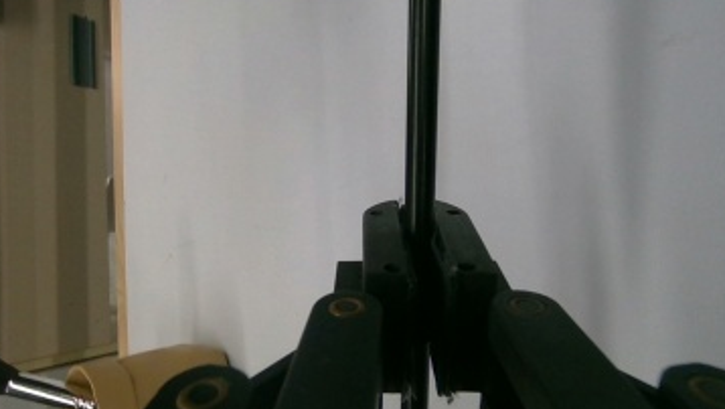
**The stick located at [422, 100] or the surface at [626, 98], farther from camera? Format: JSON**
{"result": "surface at [626, 98]"}

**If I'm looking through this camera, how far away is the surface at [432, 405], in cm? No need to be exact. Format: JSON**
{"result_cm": 17}

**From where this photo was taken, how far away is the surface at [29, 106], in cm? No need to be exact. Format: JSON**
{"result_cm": 125}

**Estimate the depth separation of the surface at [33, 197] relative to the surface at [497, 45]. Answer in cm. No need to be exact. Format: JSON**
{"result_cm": 107}

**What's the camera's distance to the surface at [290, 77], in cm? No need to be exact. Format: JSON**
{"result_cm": 24}

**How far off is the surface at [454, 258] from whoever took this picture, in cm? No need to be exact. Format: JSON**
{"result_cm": 8}

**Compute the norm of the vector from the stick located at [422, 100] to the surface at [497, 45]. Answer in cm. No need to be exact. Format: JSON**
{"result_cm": 9}

